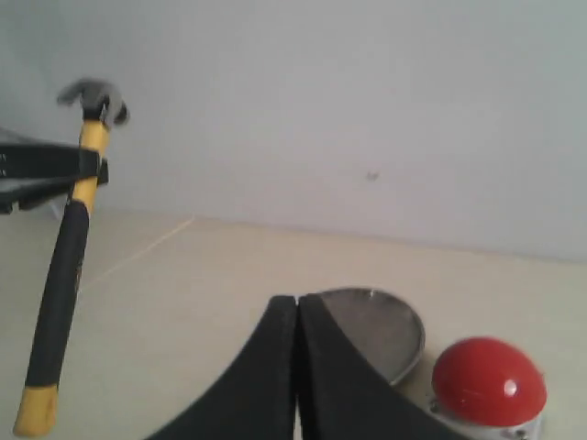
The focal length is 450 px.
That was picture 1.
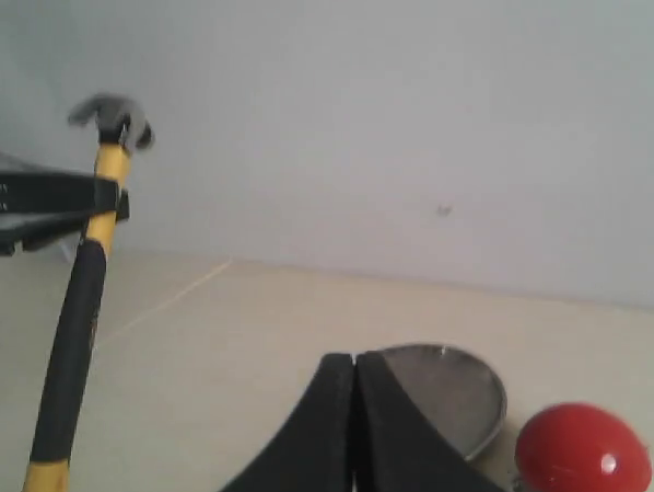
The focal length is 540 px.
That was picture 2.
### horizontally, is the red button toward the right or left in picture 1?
right

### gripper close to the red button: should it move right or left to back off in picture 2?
left

